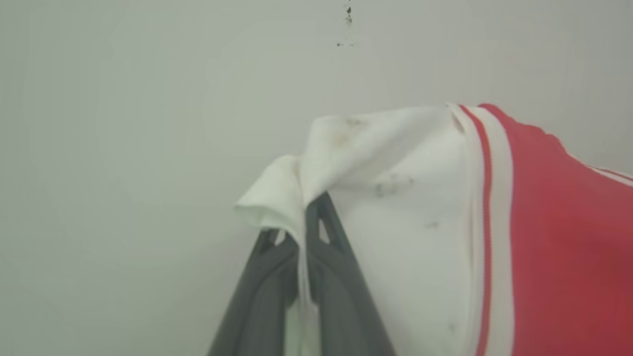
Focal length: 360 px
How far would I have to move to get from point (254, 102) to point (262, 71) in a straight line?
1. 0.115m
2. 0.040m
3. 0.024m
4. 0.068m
3.
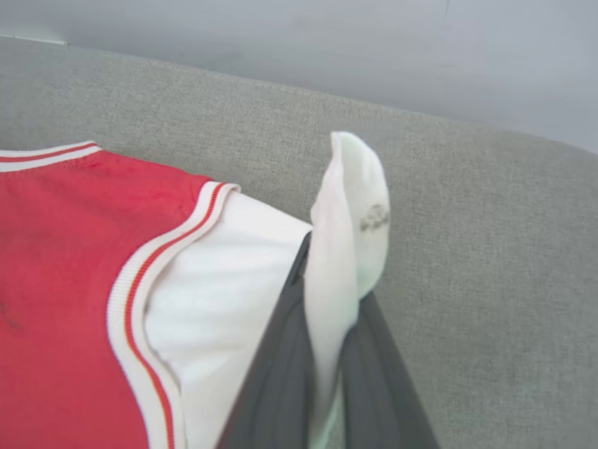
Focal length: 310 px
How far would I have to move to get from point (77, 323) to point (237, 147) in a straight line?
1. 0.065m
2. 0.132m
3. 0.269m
2.
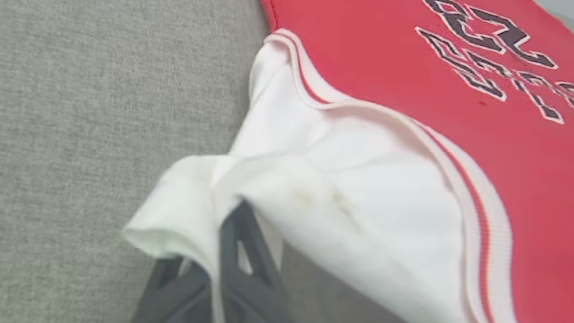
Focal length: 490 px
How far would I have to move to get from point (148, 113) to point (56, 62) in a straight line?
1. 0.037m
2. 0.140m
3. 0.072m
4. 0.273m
1.
